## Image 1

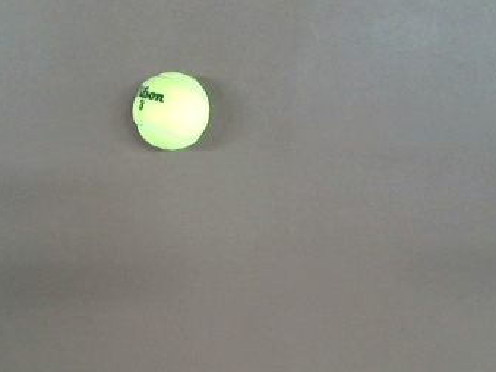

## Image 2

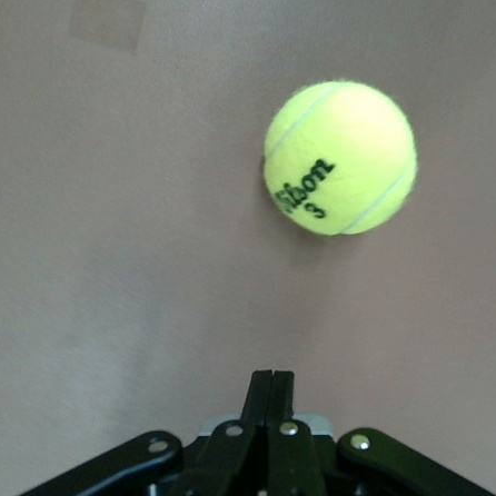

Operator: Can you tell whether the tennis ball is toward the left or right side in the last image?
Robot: right
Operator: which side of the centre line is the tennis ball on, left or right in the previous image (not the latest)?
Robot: left
